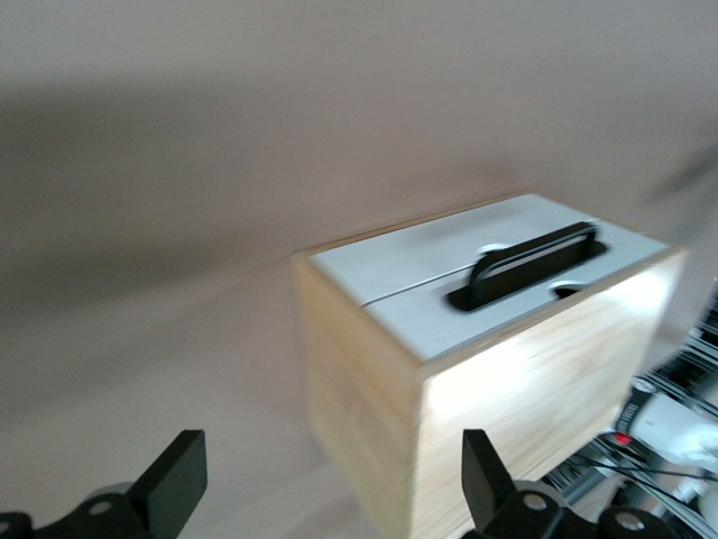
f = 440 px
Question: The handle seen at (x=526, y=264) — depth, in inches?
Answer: About 14.6 inches.

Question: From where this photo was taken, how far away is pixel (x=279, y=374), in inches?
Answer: About 19.4 inches.

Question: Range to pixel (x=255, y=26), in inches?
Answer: About 12.8 inches.

